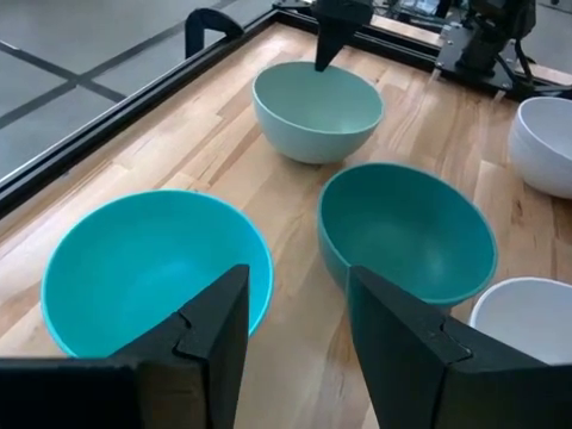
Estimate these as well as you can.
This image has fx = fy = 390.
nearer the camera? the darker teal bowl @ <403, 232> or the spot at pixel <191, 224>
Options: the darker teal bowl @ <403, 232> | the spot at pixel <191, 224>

the spot at pixel <191, 224>

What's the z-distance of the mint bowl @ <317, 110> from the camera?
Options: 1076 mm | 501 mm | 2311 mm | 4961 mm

501 mm

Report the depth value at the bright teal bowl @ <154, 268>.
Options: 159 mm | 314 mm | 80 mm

314 mm

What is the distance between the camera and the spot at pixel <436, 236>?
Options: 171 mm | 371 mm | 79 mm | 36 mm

371 mm

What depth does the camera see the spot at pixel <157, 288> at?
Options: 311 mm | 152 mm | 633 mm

311 mm

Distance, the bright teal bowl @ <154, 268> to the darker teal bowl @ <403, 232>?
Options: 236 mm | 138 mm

236 mm

